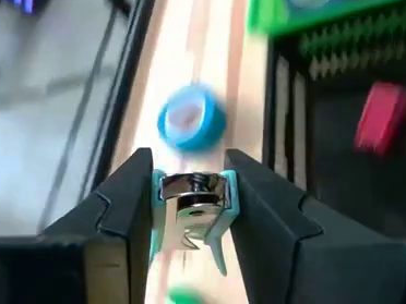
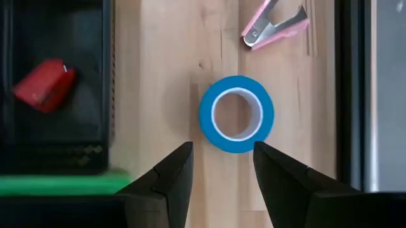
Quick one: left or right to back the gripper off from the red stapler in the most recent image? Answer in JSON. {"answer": "right"}
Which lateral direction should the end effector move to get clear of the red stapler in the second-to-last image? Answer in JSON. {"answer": "left"}
